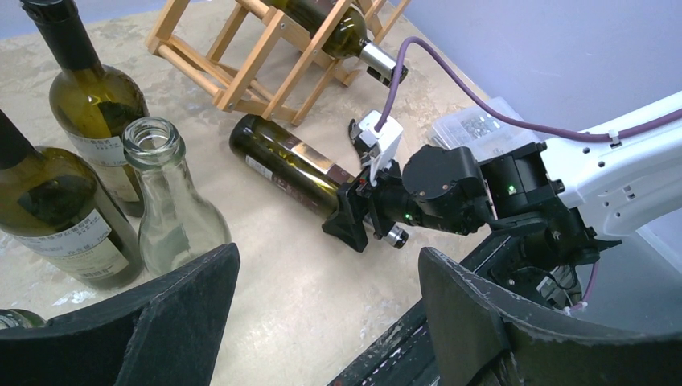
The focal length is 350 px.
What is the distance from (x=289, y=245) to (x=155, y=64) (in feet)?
1.295

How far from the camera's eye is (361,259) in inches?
20.32

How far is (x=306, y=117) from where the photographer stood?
2.028ft

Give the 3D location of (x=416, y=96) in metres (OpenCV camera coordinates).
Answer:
(0.148, -0.203, 0.721)

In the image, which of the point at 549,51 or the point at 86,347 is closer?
the point at 86,347

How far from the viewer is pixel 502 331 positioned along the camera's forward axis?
0.071 meters

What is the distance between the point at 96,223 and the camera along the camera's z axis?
0.295 meters

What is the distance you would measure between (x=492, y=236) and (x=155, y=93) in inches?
24.10

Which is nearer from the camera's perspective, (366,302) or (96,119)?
(96,119)

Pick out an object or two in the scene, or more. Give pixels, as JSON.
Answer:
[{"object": "clear plastic box", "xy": [474, 129]}, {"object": "empty clear glass bottle", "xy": [164, 201]}]

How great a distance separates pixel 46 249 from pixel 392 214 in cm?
33.6

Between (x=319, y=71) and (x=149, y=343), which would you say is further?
(x=319, y=71)

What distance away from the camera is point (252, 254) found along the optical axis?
18.78 inches

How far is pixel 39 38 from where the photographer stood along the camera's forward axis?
0.554m

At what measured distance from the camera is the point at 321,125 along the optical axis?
618mm

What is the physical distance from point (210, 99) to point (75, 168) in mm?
342

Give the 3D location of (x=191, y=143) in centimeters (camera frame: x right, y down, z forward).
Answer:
(-23.8, -7.9, 53.4)

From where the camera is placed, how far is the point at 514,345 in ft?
0.216
